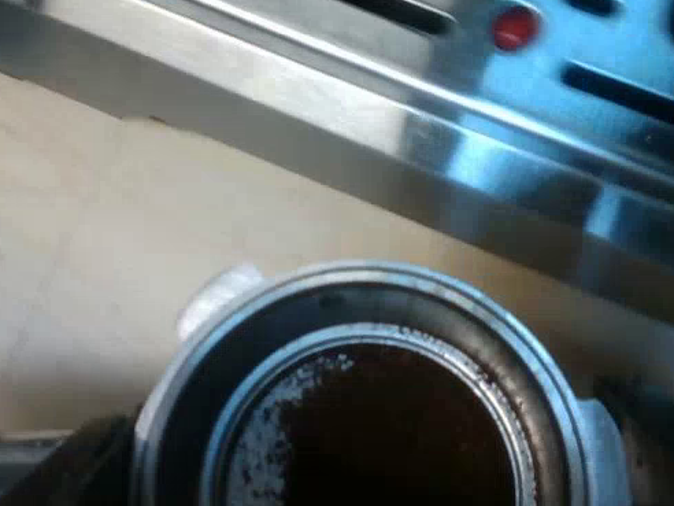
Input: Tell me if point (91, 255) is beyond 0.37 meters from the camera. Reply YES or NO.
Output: NO
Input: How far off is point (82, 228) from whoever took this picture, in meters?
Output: It's 0.234 meters away.
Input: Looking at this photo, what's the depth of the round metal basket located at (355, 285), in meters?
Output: 0.119 meters from the camera.
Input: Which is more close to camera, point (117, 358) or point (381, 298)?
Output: Closer: point (381, 298)
